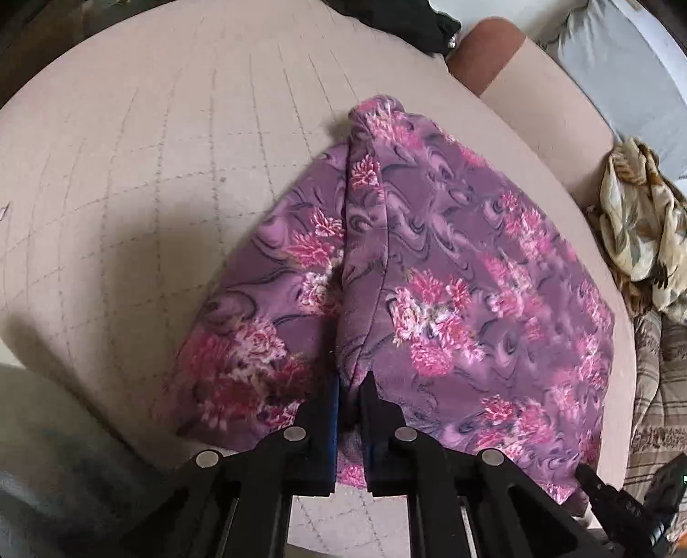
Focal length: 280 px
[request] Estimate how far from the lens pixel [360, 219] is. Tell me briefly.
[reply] Around 147 millimeters.
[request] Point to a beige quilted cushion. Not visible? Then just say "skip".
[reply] [167, 181]
